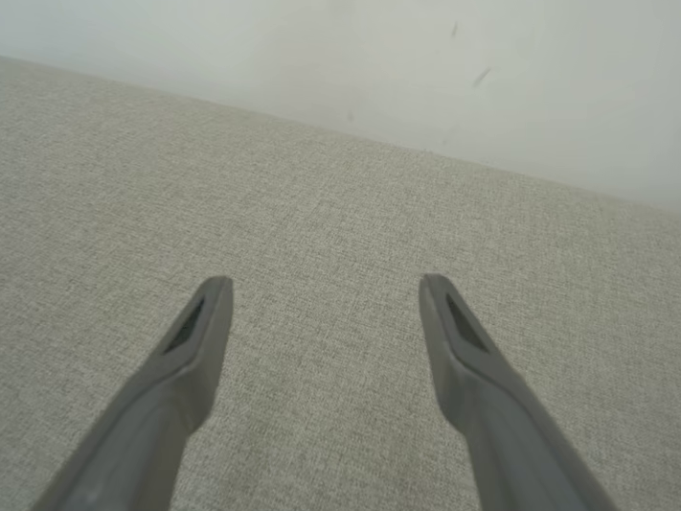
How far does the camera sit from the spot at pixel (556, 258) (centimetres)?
23.5

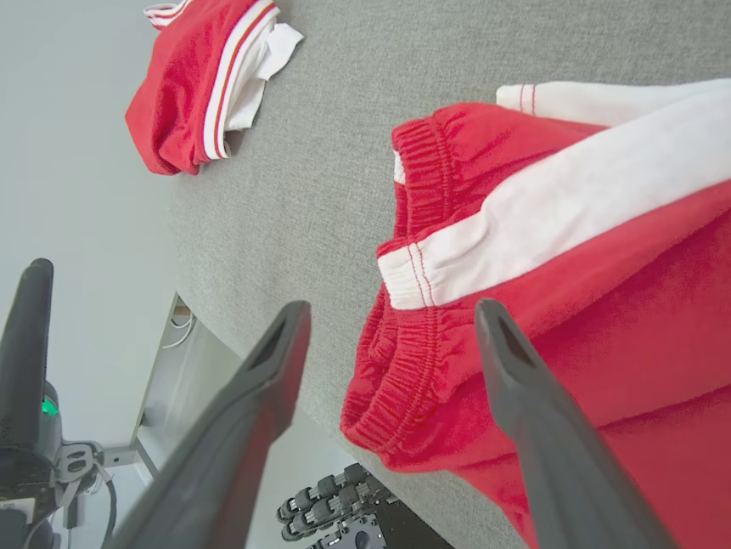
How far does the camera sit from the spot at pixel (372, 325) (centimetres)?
18.5

